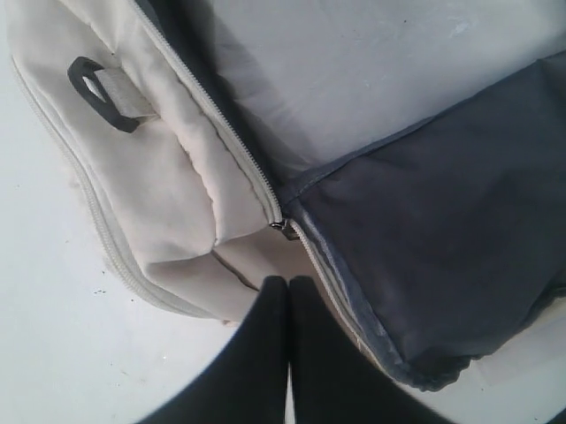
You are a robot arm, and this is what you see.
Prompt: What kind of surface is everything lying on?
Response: A plain white, flat surface

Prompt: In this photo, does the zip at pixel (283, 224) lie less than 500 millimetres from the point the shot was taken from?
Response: Yes.

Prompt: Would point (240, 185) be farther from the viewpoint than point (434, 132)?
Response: No.

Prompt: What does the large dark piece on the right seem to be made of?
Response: It seems to be made of a thin, dark woven fabric.

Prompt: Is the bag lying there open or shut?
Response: Unzipped and open

